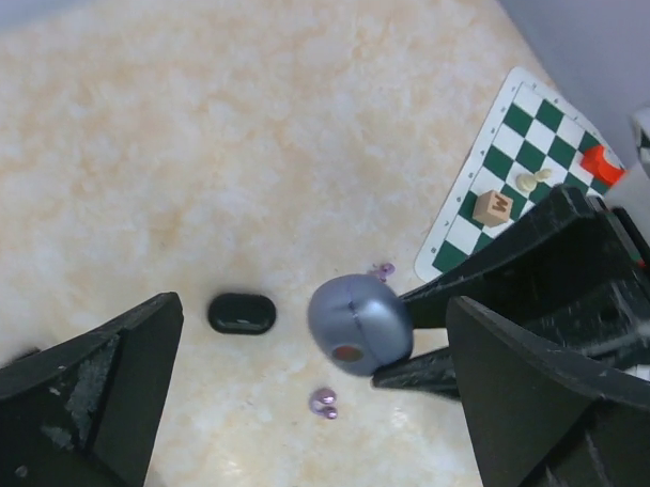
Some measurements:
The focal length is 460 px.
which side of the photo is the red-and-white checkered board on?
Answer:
It's green and white, on the right side.
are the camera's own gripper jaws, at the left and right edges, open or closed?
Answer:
The camera's own jaws are open.
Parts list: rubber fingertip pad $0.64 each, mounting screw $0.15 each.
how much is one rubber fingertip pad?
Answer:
$0.64
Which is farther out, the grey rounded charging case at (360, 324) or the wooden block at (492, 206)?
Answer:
the wooden block
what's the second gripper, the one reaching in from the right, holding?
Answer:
It's holding a grey rounded object with a reddish-brown oval spot.
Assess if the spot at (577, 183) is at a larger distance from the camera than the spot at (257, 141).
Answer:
yep
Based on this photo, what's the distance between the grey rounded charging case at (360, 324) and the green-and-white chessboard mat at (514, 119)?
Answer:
50cm
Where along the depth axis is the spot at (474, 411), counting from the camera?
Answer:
12cm
